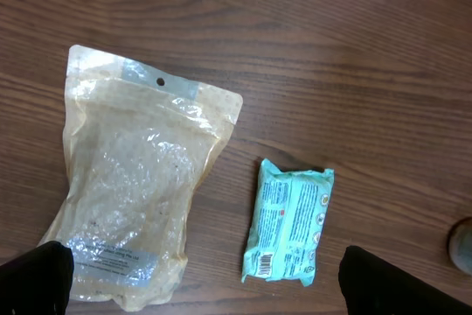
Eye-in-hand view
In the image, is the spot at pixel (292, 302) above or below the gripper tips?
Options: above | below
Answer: below
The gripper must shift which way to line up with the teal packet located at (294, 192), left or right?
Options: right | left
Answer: right
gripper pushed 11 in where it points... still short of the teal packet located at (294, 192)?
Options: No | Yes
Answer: No
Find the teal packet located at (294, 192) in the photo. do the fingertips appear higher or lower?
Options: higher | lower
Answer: lower
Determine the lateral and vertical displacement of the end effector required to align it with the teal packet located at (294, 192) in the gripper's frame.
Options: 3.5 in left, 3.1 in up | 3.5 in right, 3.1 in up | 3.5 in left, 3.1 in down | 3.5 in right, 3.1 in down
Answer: 3.5 in right, 3.1 in down
